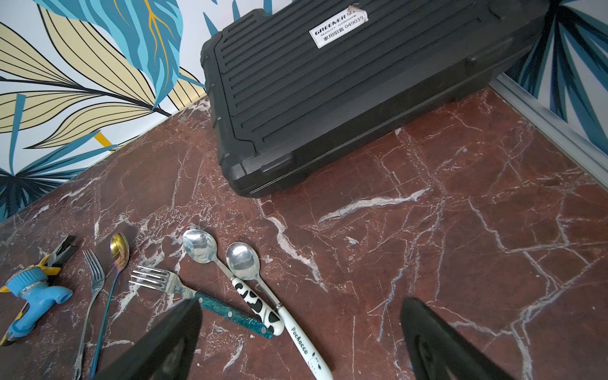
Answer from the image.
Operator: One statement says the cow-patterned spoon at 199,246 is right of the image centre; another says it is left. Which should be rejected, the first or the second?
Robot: the first
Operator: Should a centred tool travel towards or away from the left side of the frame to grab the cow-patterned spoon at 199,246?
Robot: towards
